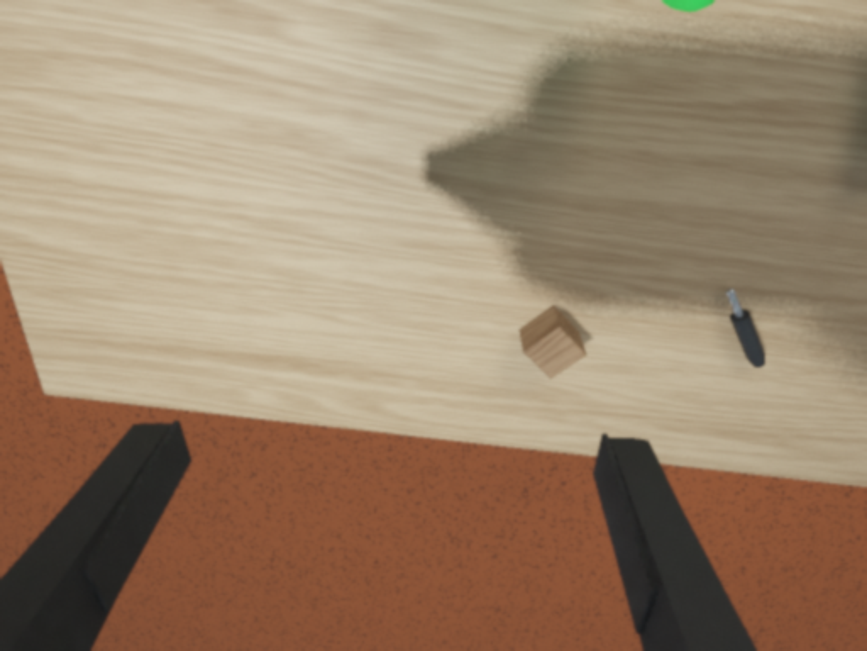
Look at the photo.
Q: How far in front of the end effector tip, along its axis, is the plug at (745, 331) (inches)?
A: The plug at (745, 331): 7.1 inches.
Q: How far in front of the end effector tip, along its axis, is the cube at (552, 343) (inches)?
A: The cube at (552, 343): 6.5 inches.
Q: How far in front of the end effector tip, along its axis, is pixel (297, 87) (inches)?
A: Pixel (297, 87): 7.4 inches.
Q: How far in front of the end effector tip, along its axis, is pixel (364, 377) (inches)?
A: Pixel (364, 377): 7.4 inches.
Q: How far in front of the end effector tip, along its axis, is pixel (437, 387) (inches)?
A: Pixel (437, 387): 7.4 inches.
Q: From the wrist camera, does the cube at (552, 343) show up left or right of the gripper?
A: Confirmed: right.
